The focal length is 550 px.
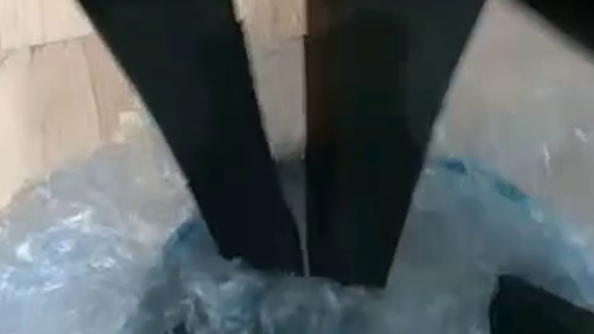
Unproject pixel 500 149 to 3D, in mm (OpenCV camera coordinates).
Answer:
(68, -6, 178)

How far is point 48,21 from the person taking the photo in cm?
19.3

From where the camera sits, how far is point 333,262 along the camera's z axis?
8.5 cm

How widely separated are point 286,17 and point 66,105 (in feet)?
0.254

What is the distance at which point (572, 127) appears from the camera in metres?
0.180

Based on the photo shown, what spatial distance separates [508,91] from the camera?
0.605 ft

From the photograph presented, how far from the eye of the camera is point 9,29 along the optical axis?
0.193 m

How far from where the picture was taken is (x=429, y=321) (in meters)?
0.100

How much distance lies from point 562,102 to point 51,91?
0.562 feet

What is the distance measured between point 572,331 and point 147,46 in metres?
0.069

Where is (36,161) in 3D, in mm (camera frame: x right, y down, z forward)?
(-83, -2, 180)

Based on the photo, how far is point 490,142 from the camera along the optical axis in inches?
7.06

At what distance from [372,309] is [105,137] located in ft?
0.387

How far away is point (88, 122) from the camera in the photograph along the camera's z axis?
0.183 meters

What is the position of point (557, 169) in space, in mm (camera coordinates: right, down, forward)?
(86, 1, 176)

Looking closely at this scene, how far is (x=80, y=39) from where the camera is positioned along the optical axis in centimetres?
19.1
